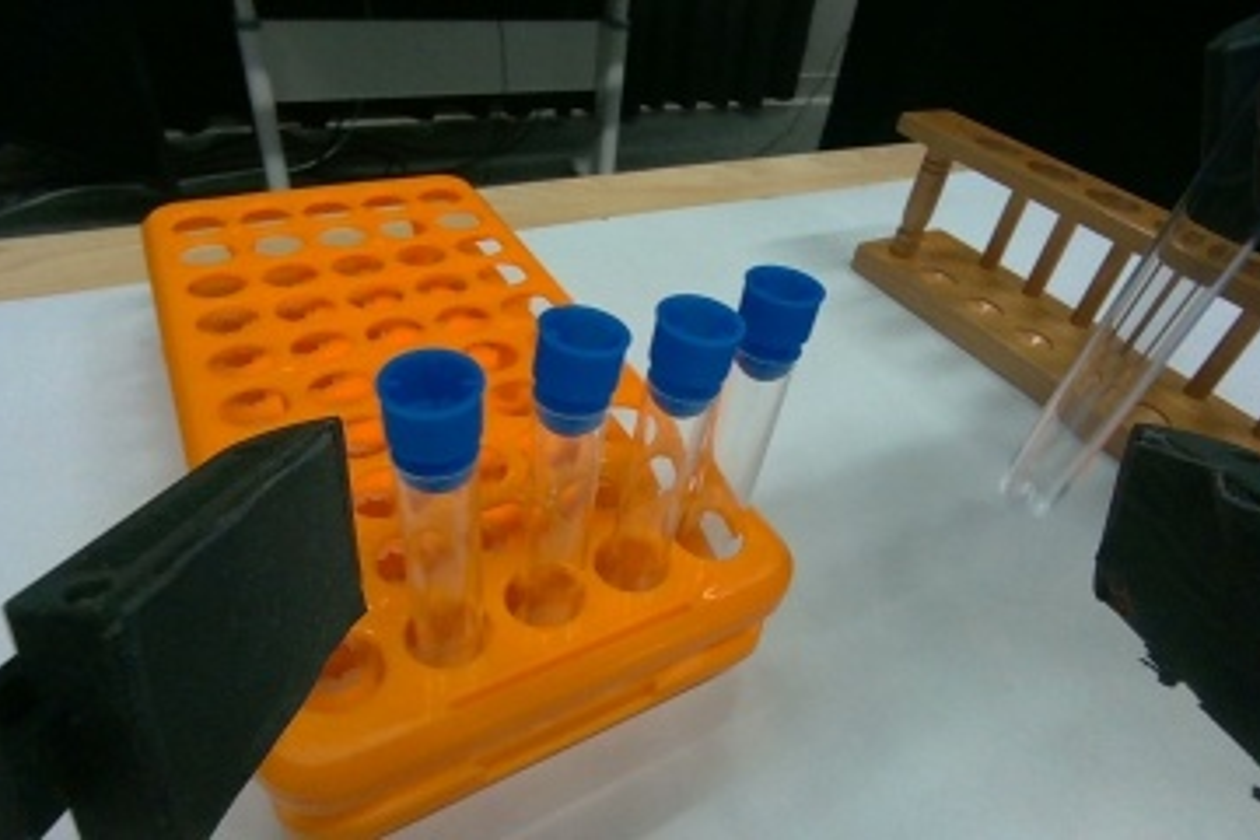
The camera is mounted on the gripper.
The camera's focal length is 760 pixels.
How much distance separates the camera from the blue cap at pixel <586, 337> in centimetres?
Answer: 13.2
How much distance separates the camera from the wooden tube rack at pixel <992, 306> in centimetres?
Answer: 37.8
How much distance separates the camera from the orange rack at pixel <316, 278> in centimetres?
Answer: 25.7
What distance is there between the wooden tube rack at pixel <992, 306> and the blue cap at pixel <586, 337> in centimetres?
Answer: 30.8
